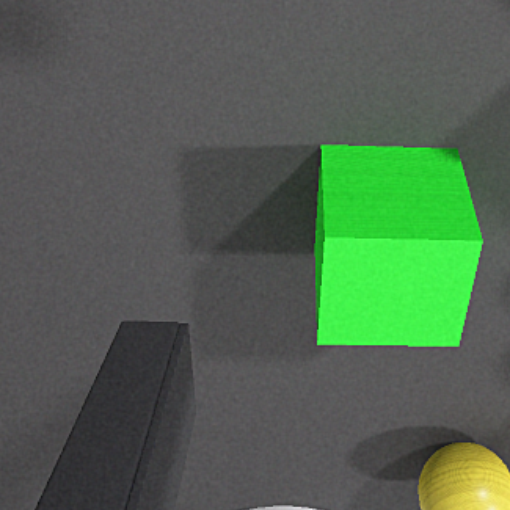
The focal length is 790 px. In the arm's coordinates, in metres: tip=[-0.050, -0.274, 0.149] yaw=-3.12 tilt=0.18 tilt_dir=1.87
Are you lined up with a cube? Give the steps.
Cube: pixel (393, 247)
Where the gripper would land: (354, 33)
Gap right in the picture ≈ 0.009 m
Gap up in the picture ≈ -0.042 m
Picture right, in the arm's axes = (cos(yaw), sin(yaw)) = (cos(-3.12), sin(-3.12)) = (-1.000, -0.022)
Picture up, in the arm's axes = (-sin(yaw), cos(yaw)) = (0.022, -1.000)
Move = gap right × picture right + gap up × picture up = 0.009 × (-1.000, -0.022) + (-0.042) × (0.022, -1.000) = (-0.010, 0.042) m
Target = tip + move = (-0.050, -0.274) + (-0.010, 0.042) = (-0.060, -0.232) m
Distance to move = √((-0.010)² + 0.042²) = 0.043 m
Lined up (within 0.02 m)? 0.043 ≥ 0.02, so no
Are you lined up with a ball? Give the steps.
Ball: pixel (466, 491)
Where the gripper would land: (354, 33)
Gap right in the picture ≈ 0.048 m
Gap up in the picture ≈ -0.185 m
Picture right, in the arm's axes = (cos(yaw), sin(yaw)) = (cos(-3.12), sin(-3.12)) = (-1.000, -0.022)
Picture up, in the arm's axes = (-sin(yaw), cos(yaw)) = (0.022, -1.000)
Move = gap right × picture right + gap up × picture up = 0.048 × (-1.000, -0.022) + (-0.185) × (0.022, -1.000) = (-0.052, 0.184) m
Target = tip + move = (-0.050, -0.274) + (-0.052, 0.184) = (-0.102, -0.090) m
Distance to move = √((-0.052)² + 0.184²) = 0.191 m
Lined up (within 0.02 m)? 0.191 ≥ 0.02, so no
